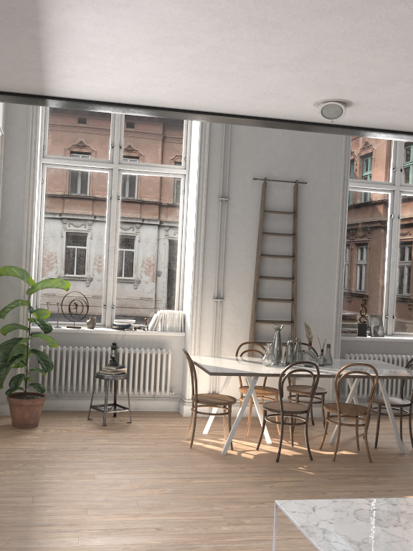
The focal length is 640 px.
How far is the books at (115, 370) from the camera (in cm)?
693.4
